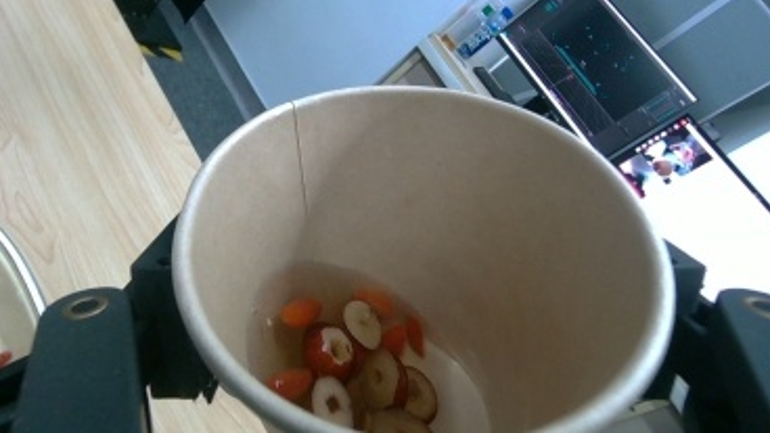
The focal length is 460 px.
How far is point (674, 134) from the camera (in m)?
1.47
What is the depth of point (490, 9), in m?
1.43
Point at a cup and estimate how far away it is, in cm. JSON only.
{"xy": [425, 254], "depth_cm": 12.5}
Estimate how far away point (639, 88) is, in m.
1.57
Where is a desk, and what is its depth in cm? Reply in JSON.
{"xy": [40, 101], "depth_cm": 39.8}
